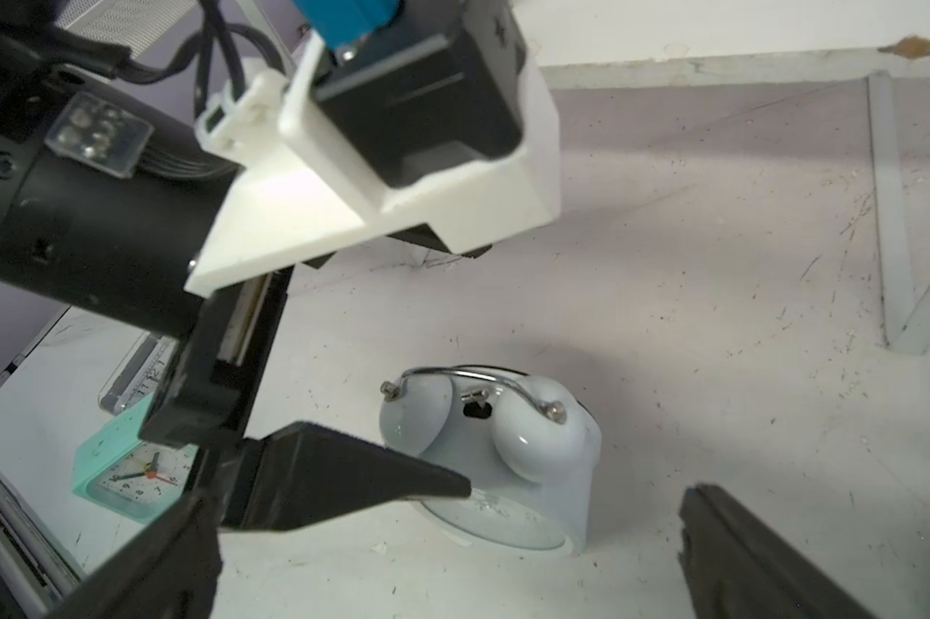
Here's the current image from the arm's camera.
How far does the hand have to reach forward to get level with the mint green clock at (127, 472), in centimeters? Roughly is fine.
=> about 14 cm
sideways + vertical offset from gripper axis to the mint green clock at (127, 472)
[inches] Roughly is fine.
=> 8 in to the left and 6 in down
